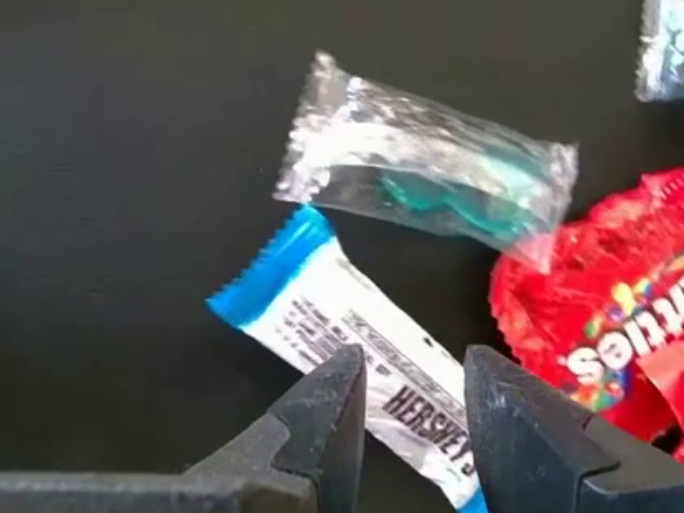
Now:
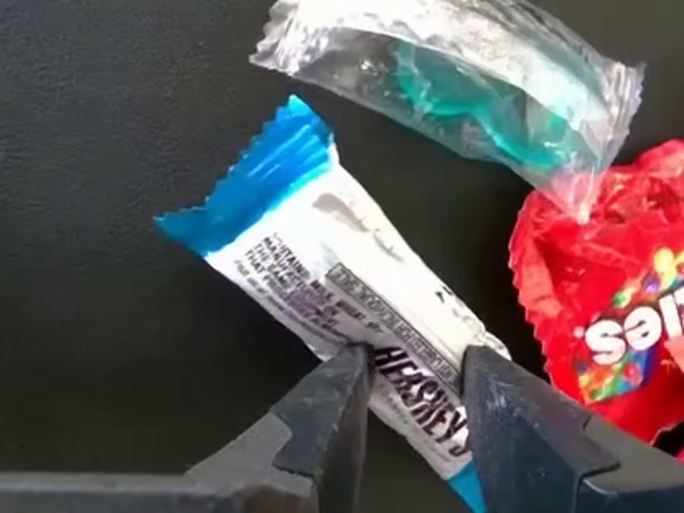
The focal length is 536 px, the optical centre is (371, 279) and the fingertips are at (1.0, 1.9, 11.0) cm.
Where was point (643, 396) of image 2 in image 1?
[628, 407]
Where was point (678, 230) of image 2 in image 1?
[629, 266]
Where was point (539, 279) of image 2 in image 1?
[520, 322]
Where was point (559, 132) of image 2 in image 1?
[511, 210]
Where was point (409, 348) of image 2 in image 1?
[413, 383]
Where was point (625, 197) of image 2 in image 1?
[580, 246]
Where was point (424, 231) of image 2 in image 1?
[422, 300]
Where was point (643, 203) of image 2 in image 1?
[596, 249]
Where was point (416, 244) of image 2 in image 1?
[415, 309]
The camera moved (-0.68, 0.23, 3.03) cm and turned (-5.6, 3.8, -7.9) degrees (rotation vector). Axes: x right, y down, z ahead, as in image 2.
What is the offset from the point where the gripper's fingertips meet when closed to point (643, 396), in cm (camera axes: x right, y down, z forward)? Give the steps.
Same point in image 1: (628, 407)
Lens distortion: small
Corrected for the turn = (628, 407) rotated by (5.6, -3.8, 7.9) degrees = (566, 380)
Shift in x = 566 - 643 = -77 px
Pixels from centre = 566 - 371 = 195 px
Depth = (focal length * move right - pixels from centre * move ahead) / shift = (536 * (-0.68) - 195 * 3.03) / (-77) = (-364.48 - 590.85) / (-77) = -955.33 / (-77) = 12.4 cm
Right of the camera = (x - centre x) * depth / focal length = (643 - 371) * 12.4 / 536 = 6.3 cm
Down from the camera = (y - centre y) * depth / focal length = (396 - 279) * 12.4 / 536 = 2.7 cm
Offset = (right, down, depth) - fingertips = (6.3, 2.7, 12.4) - (1.0, 1.9, 11.0) = (5.3, 0.8, 1.4) cm
Between the fingers? no
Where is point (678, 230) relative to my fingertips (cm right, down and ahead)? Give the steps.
Same point in image 1: (629, 266)
Lens distortion: small
Corrected for the turn = (629, 266) rotated by (5.6, -3.8, 7.9) degrees = (590, 247)
Shift in x = 590 - 678 = -88 px
Pixels from centre = 590 - 371 = 219 px
Depth = (focal length * move right - pixels from centre * move ahead) / shift = (536 * (-0.68) - 219 * 3.03) / (-88) = (-364.48 - 663.57) / (-88) = -1028.05 / (-88) = 11.7 cm
Right of the camera = (x - centre x) * depth / focal length = (678 - 371) * 11.7 / 536 = 6.7 cm
Down from the camera = (y - centre y) * depth / focal length = (230 - 279) * 11.7 / 536 = -1.1 cm
Offset = (right, down, depth) - fingertips = (6.7, -1.1, 11.7) - (1.0, 1.9, 11.0) = (5.7, -3.0, 0.7) cm
Between the fingers? no
